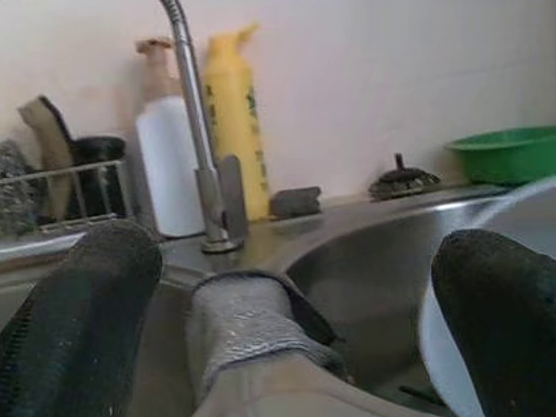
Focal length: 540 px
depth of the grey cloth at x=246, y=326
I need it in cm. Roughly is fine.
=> From the lens, the grey cloth at x=246, y=326 is about 29 cm away.
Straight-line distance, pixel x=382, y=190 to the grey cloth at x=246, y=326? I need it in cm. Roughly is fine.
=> Straight-line distance, pixel x=382, y=190 to the grey cloth at x=246, y=326: 30 cm.
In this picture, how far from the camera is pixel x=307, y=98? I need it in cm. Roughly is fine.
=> From where the picture was taken, pixel x=307, y=98 is about 57 cm away.
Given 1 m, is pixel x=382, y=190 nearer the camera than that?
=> yes
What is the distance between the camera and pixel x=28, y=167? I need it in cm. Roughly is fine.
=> From where the picture was taken, pixel x=28, y=167 is about 47 cm away.
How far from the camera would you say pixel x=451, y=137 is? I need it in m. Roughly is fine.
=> The depth of pixel x=451, y=137 is 0.61 m.
